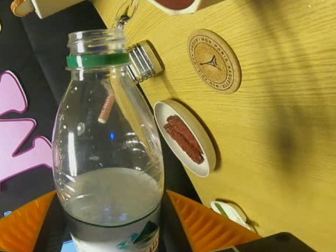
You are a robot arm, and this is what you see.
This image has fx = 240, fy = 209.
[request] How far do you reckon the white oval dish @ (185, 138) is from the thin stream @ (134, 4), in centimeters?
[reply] roughly 30.2 cm
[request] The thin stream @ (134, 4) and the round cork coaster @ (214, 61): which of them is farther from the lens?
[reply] The thin stream, I'd say.
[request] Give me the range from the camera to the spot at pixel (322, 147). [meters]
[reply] The spot at pixel (322, 147) sits about 0.208 m away.
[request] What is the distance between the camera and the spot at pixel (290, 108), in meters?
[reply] I'd say 0.224 m.
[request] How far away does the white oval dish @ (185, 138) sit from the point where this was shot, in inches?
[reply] Around 19.0 in.
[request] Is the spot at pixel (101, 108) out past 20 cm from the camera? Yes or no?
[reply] No.
